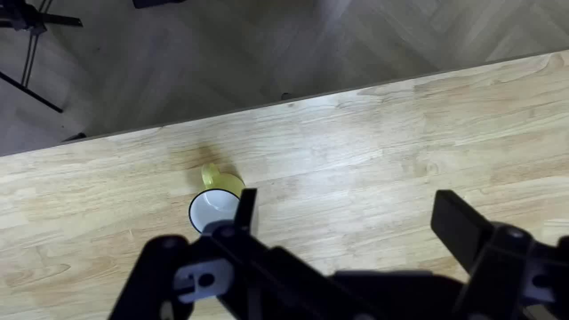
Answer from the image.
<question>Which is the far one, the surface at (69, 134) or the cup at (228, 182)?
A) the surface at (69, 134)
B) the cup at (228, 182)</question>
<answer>A) the surface at (69, 134)</answer>
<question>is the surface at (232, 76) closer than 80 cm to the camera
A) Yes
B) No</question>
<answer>B) No</answer>
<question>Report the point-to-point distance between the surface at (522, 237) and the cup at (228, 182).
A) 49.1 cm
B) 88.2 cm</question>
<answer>A) 49.1 cm</answer>
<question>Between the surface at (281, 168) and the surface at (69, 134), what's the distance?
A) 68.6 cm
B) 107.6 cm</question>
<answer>B) 107.6 cm</answer>
